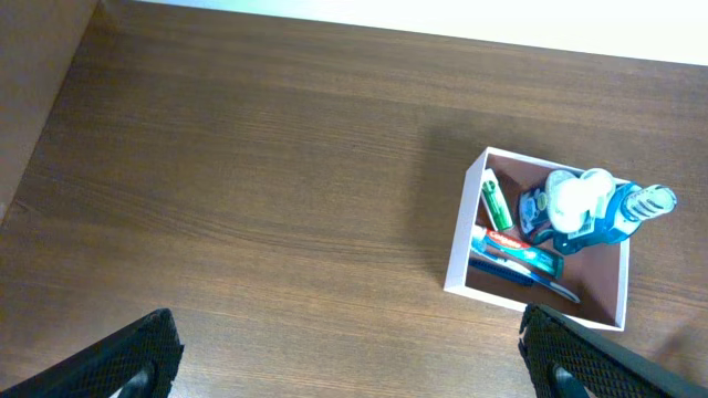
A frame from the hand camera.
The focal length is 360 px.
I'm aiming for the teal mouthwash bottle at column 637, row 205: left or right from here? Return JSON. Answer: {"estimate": "right"}
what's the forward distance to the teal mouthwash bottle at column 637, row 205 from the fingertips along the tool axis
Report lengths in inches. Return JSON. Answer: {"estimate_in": 10.6}
